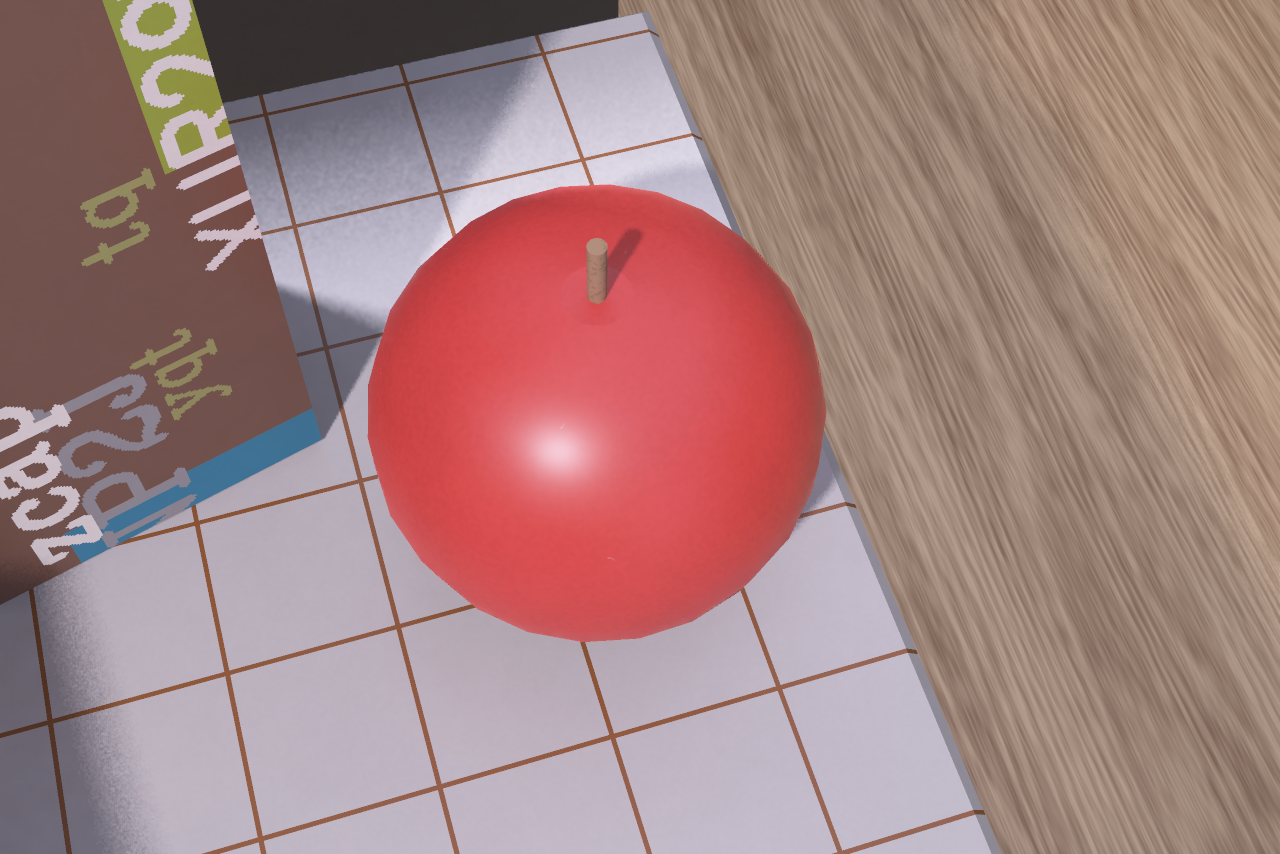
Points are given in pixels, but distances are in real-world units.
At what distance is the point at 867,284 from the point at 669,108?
105.7 cm

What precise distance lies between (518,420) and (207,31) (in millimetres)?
184

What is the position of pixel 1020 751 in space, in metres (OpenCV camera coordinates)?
(0.262, 0.223, 1.145)

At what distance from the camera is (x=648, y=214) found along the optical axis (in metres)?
0.216

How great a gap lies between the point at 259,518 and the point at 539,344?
72 mm

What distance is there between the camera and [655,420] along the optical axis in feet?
0.660

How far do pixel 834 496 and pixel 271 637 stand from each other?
0.287ft

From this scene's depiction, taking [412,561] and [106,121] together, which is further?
[412,561]

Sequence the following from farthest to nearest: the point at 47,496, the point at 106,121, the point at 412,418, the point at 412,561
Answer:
the point at 412,561, the point at 47,496, the point at 412,418, the point at 106,121

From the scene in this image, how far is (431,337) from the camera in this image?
0.209 metres

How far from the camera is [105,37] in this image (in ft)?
0.570

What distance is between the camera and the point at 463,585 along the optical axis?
8.55 inches

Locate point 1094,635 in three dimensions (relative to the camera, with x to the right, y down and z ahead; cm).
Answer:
(32.5, 14.9, 118.9)

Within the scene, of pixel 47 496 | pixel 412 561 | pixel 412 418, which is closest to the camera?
pixel 412 418

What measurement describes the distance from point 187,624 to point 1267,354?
1208mm

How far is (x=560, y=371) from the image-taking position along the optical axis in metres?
0.201

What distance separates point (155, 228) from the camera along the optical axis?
201 mm

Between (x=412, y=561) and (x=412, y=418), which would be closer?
(x=412, y=418)

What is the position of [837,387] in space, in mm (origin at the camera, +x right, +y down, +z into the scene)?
(153, -31, 1287)

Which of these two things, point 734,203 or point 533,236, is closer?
point 533,236

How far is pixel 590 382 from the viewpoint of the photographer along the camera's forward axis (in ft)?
0.659

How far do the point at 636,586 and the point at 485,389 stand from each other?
0.103 ft

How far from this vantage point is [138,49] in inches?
6.99
